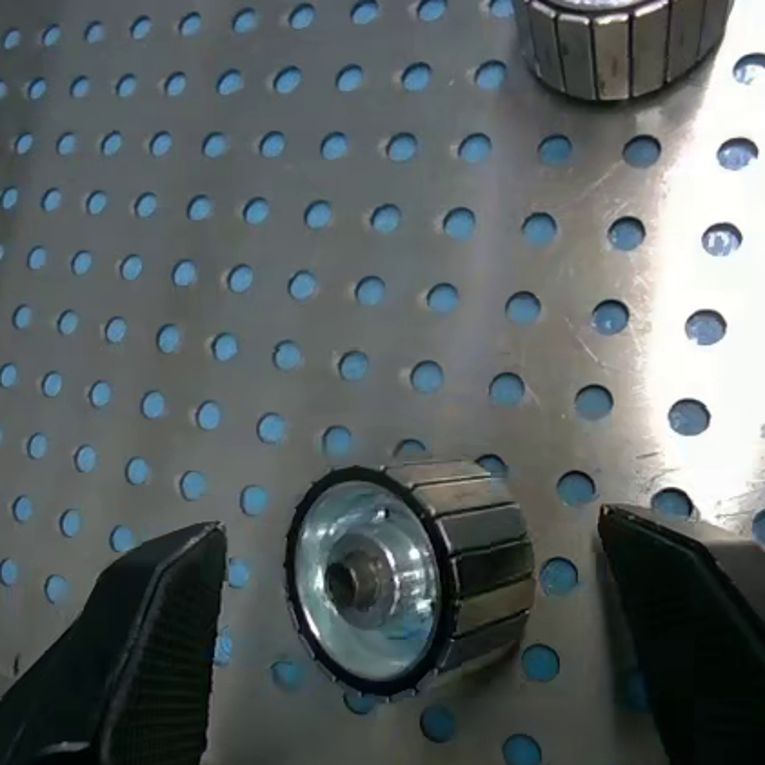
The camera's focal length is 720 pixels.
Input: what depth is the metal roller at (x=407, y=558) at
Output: approx. 100 mm
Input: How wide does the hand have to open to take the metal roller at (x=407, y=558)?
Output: approx. 39 mm
